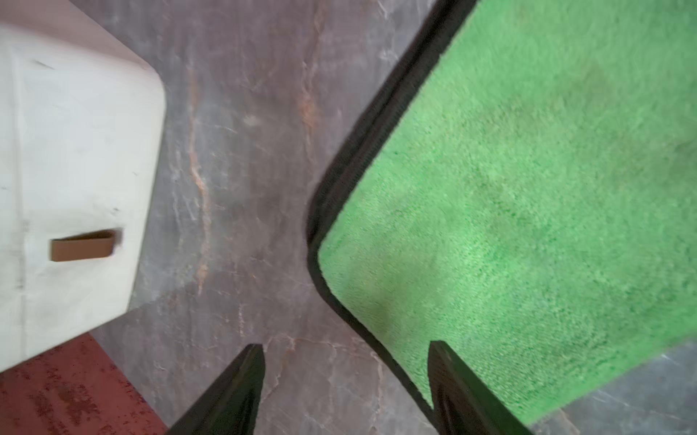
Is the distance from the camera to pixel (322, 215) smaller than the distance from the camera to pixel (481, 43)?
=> No
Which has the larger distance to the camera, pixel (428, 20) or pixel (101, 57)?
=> pixel (101, 57)
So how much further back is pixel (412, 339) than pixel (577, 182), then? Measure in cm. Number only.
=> 4.4
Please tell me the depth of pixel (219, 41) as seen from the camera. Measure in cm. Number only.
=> 16.5
